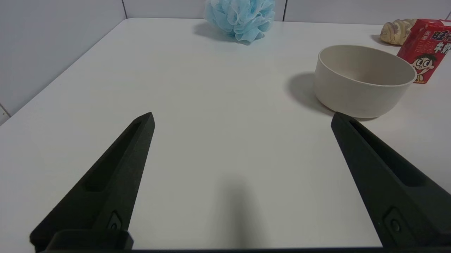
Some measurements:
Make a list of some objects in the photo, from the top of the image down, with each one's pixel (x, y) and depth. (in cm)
blue bath sponge: [247, 20]; 42.5 cm
beige bread roll: [396, 32]; 46.1 cm
red milk carton: [428, 41]; 31.5 cm
white bowl: [357, 81]; 24.5 cm

